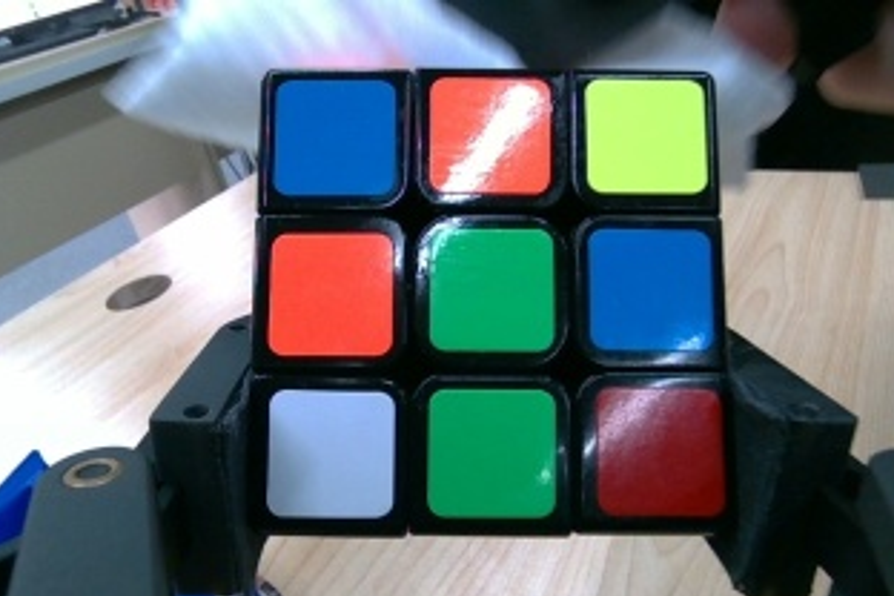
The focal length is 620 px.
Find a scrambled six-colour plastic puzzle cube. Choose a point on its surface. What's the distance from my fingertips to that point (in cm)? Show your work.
Where the fingertips would meet: at (459, 379), depth: about 11.2 cm
Scrambled six-colour plastic puzzle cube: at (485, 399), depth: about 8.0 cm
Ahead = object depth - fingertip depth = 8.0 - 11.2 = -3.2 cm
Right of the fingertips: about 0.0 cm
Down from the fingertips: about 0.1 cm
Distance = sqrt(ahead^2 + right^2 + down^2) = sqrt((-3.2)^2 + 0.0^2 + 0.1^2) = 3.2 cm
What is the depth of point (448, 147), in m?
0.083
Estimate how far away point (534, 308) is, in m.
0.082
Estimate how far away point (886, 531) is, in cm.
6.0
